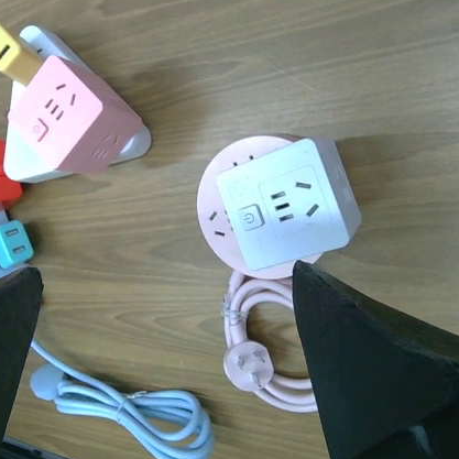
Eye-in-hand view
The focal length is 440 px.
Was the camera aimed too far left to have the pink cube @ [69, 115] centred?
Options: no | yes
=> no
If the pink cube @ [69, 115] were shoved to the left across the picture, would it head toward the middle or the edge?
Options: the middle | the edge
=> the edge
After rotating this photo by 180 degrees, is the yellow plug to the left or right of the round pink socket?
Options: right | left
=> right
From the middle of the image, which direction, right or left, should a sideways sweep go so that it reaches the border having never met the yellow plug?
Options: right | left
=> right
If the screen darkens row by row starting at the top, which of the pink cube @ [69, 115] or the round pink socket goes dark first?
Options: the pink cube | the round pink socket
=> the pink cube
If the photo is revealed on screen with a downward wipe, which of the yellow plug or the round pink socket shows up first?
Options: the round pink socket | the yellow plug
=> the yellow plug
